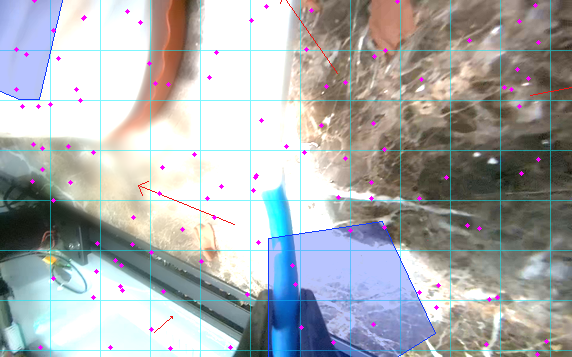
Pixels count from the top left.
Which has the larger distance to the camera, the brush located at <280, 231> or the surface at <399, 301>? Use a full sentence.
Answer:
Of the brush located at <280, 231> and the surface at <399, 301>, the more distant from the viewpoint is the surface at <399, 301>.
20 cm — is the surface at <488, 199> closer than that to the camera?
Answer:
yes
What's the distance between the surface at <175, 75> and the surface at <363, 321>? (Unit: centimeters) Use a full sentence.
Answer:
The surface at <363, 321> lies at a distance from the surface at <175, 75> of about 24.6 cm.
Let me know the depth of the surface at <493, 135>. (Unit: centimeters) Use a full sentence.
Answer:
The surface at <493, 135> has a depth from the camera of 10.8 cm.
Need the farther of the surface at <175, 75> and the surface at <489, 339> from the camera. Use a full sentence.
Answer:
When the surface at <175, 75> and the surface at <489, 339> are compared by camera distance, the farther is the surface at <175, 75>.
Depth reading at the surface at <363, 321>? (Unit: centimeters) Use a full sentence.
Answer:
From where the picture was taken, the surface at <363, 321> is about 15.4 cm away.
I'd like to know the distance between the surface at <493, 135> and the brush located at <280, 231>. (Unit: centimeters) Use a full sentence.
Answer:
In the real scene, the surface at <493, 135> and the brush located at <280, 231> are separated by 12.6 cm, point to point.
